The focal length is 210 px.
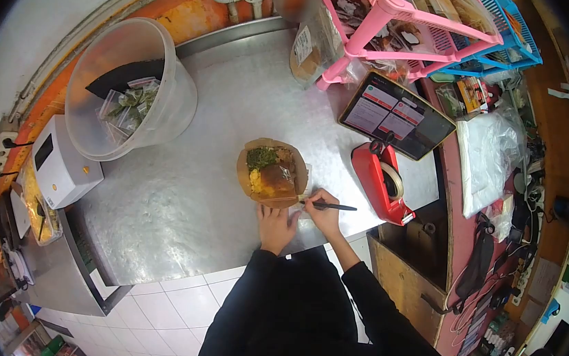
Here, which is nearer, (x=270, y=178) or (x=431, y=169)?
(x=270, y=178)

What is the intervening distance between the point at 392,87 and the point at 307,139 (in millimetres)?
227

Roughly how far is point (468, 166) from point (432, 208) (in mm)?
502

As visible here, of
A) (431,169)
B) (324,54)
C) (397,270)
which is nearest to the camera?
(324,54)

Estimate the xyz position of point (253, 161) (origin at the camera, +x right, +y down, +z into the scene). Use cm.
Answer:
(-6.4, -3.5, 43.7)

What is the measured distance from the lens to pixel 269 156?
1.417ft

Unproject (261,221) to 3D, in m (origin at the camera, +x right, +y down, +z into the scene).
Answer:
(-0.053, 0.100, 0.478)

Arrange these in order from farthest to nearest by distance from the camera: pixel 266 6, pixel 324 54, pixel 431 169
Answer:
pixel 431 169 → pixel 266 6 → pixel 324 54

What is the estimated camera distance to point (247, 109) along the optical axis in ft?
1.536

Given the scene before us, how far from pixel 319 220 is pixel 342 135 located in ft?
0.684

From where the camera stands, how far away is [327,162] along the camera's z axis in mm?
491

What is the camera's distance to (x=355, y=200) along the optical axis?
0.505 meters

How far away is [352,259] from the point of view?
410 millimetres

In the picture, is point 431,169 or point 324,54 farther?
point 431,169

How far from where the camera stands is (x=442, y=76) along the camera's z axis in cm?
44.3

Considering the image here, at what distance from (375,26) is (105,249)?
2.714 feet

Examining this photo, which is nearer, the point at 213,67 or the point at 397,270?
the point at 213,67

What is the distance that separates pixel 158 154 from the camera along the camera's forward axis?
1.510ft

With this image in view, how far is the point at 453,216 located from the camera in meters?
0.500

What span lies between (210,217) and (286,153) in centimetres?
23.7

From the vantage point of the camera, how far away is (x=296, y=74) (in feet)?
1.467

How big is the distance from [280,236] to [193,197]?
22.6 centimetres

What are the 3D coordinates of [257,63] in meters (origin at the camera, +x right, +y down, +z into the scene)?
(-0.063, -0.277, 0.456)
